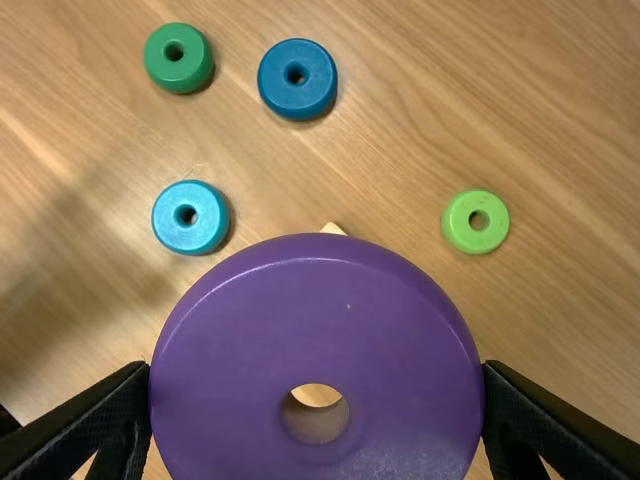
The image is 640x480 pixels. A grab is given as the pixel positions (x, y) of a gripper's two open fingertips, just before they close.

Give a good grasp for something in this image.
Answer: [[247, 92], [349, 77]]

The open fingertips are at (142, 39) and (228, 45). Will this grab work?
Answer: Yes

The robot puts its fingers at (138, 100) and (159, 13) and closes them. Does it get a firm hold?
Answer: No

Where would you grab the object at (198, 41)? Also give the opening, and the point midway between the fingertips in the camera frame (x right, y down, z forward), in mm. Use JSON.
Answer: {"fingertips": [[145, 89], [220, 37]], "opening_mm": 80, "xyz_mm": [-114, -156, 336]}

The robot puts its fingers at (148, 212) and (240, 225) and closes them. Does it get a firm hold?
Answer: Yes

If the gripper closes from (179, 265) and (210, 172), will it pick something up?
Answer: Yes

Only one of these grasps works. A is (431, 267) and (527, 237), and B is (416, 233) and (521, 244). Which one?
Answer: B

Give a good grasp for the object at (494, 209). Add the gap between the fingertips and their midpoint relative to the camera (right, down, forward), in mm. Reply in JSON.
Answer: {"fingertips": [[458, 180], [482, 265]], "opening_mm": 73, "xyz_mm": [130, -16, 323]}

